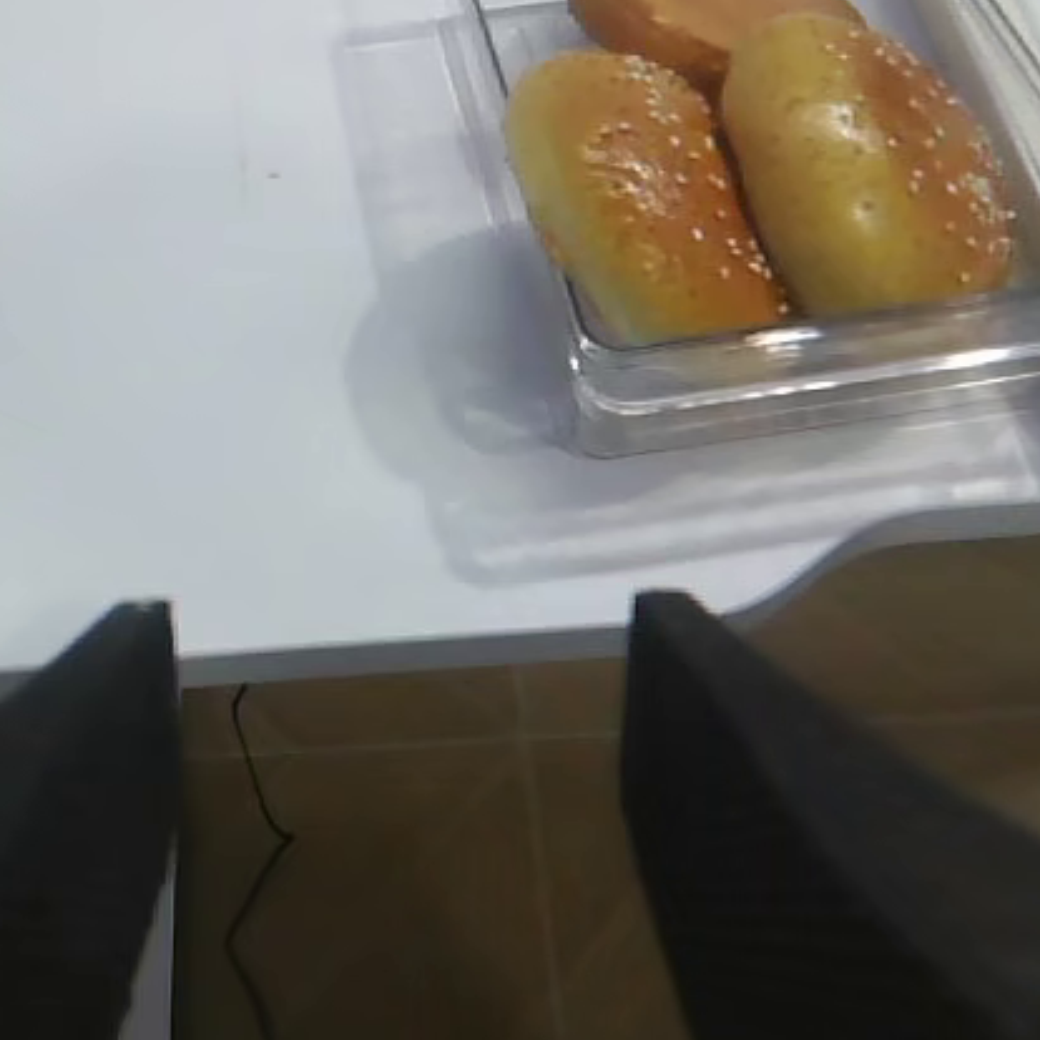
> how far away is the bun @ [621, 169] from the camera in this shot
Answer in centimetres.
Depth: 29.1 centimetres.
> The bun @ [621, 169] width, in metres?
0.049 metres or so.
